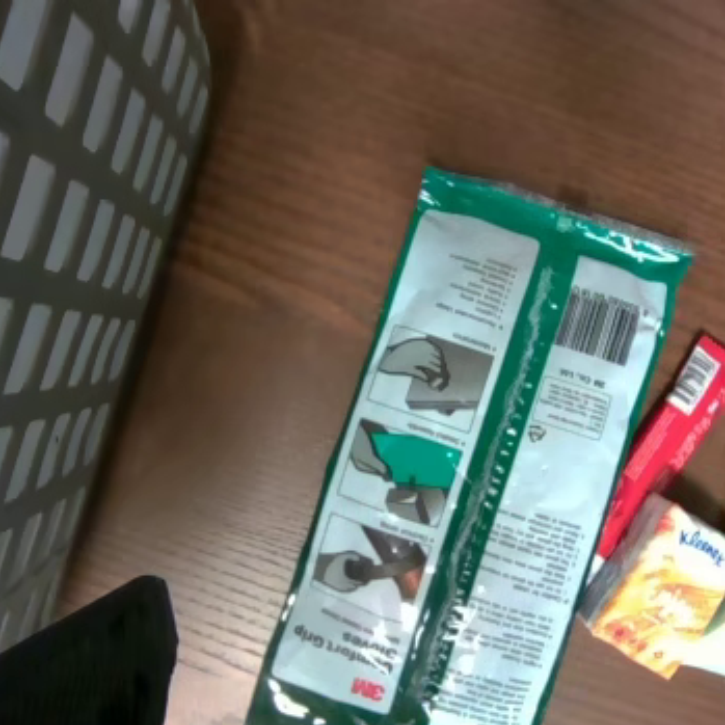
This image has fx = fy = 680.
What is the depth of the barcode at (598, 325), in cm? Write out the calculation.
Physical size ≈ 3.4 cm
Edges: (565, 314), (632, 336)
Apparent size = √((632 - 565)² + (336 - 314)²) = 71 px
Distance from the camera = focal length · physical size / apparent size = 680 · 3.4 / 71 = 32.6 cm
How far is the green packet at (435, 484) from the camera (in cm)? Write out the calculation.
Physical size ≈ 13.0 cm
Edges: (336, 452), (594, 537)
Apparent size = √((594 - 336)² + (537 - 452)²) = 272 px
Distance from the camera = focal length · physical size / apparent size = 680 · 13.0 / 272 = 32.5 cm
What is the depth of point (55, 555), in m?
0.27
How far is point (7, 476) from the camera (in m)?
0.20
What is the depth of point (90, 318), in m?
0.23
